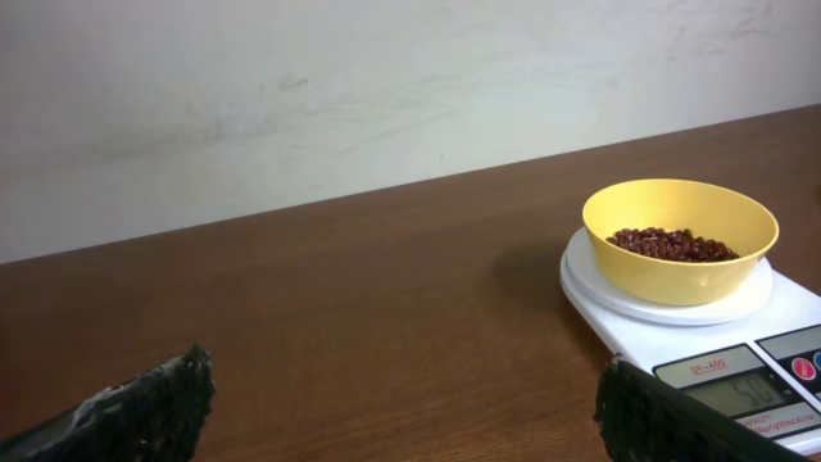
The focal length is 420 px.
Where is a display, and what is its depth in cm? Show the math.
Pixel: (736, 395)
Edge pixels: (730, 377), (739, 414)
Size in the image = sqrt((739 - 730)**2 + (414 - 377)**2) = 38 px
Actual size ~ 2.1 cm
Distance = focal length * actual size / size in the image = 420 * 2.1 / 38 = 23.2 cm
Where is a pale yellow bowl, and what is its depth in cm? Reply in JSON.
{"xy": [671, 204], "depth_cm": 35.9}
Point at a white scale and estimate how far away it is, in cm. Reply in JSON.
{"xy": [731, 348], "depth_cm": 27.0}
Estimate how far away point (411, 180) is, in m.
0.633
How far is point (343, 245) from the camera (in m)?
0.501
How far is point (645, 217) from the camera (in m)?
0.367
